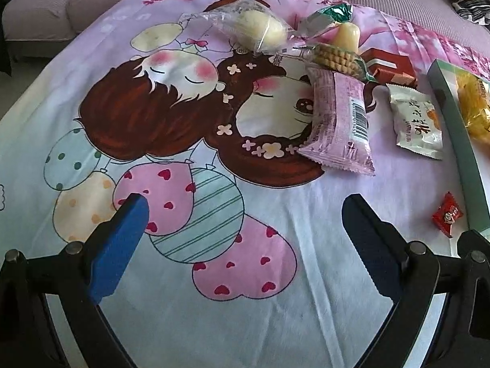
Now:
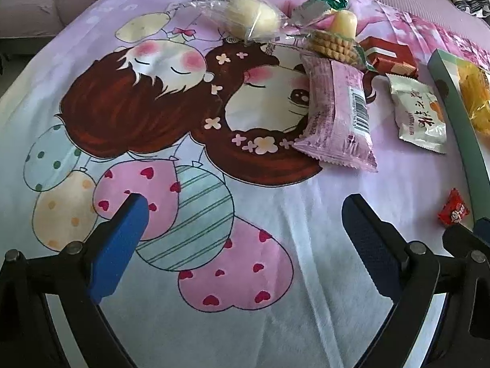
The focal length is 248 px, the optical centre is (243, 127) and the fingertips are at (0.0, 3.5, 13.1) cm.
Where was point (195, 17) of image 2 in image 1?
[206, 29]
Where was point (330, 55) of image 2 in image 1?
[333, 67]
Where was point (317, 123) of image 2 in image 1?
[320, 131]
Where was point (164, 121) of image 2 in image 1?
[179, 127]
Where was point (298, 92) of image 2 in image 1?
[303, 101]
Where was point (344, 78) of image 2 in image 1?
[345, 89]
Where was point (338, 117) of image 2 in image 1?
[339, 125]
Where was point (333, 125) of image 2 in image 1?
[334, 132]
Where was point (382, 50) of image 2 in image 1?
[383, 62]
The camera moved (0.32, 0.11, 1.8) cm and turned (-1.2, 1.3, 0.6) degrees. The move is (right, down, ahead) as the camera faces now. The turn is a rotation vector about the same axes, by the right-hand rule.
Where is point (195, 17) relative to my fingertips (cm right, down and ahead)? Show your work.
Match in image 1: (206, 29)
Lens distortion: too large to triangulate
Estimated depth ≈ 26.9 cm
Right of the camera ≈ -5.8 cm
Down from the camera ≈ -13.0 cm
From the fingertips = (right, down, depth) − fingertips = (-5.8, -13.0, 26.9) − (0.0, 3.5, 13.1) = (-5.8, -16.5, 13.8) cm
Is that point where the fingertips would close? no
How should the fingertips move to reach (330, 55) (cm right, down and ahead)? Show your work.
Match in image 1: (333, 67)
Lens distortion: small
Without the rotation = (333, 67) rotated by (1.2, -1.3, -0.6) degrees = (326, 61)
Shift in y = 61 − 55 = 6 px, too small to triangulate
Estimated depth ≈ 20.2 cm
Right of the camera ≈ 7.6 cm
Down from the camera ≈ -6.4 cm
From the fingertips = (right, down, depth) − fingertips = (7.6, -6.4, 20.2) − (0.0, 3.5, 13.1) = (7.6, -9.9, 7.1) cm
Is that point where the fingertips would close? no
